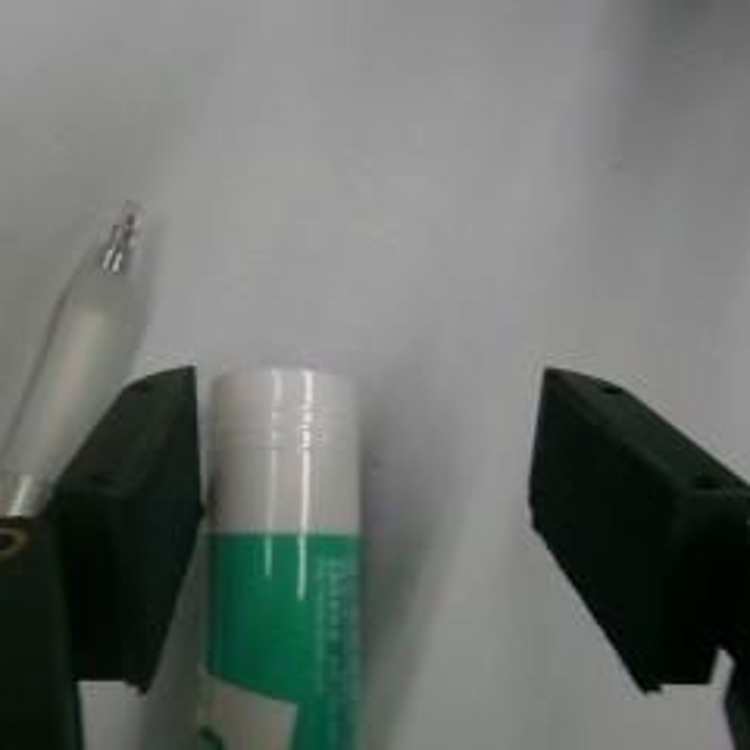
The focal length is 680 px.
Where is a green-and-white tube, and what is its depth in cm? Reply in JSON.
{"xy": [279, 670], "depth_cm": 9.5}
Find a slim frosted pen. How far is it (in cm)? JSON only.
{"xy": [92, 348], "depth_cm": 12.2}
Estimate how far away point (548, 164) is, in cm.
15.8
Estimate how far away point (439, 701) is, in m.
0.122
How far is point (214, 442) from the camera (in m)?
0.108
